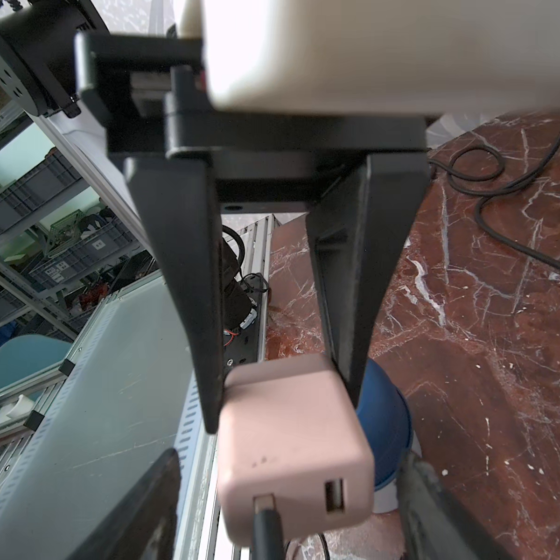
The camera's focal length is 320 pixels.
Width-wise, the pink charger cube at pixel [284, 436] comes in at 0.04 meters.
